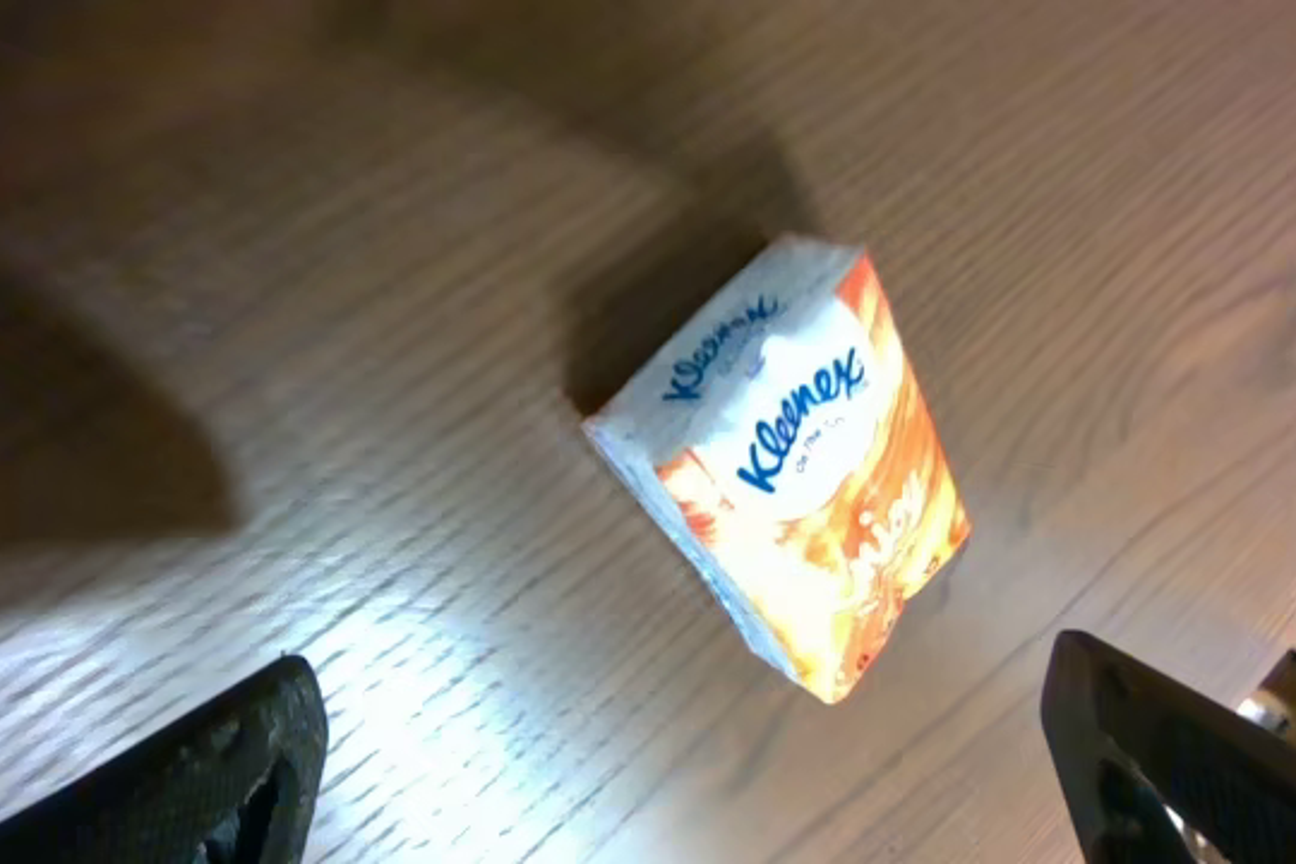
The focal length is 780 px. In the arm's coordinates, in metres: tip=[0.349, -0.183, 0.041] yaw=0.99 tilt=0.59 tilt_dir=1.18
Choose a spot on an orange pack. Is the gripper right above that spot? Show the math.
Orange pack: at (764, 435)
Going straight down, the gripper lands at: (501, 548)
Gap right in the image ≈ 0.027 m
Gap up in the image ≈ 0.027 m
Image right, in the arm's axes = (cos(yaw), sin(yaw)) = (cos(0.99), sin(0.99)) = (0.549, 0.836)
Image up, in the arm's axes = (-sin(yaw), cos(yaw)) = (-0.836, 0.549)
Move = gap right × image right + gap up × image up = 0.027 × (0.549, 0.836) + 0.027 × (-0.836, 0.549) = (-0.008, 0.037) m
Goal = tip + move = (0.349, -0.183) + (-0.008, 0.037) = (0.341, -0.146) m
Length of the move = √((-0.008)² + 0.037²) = 0.038 m
Lined up (within 0.02 m)? 0.038 ≥ 0.02, so no
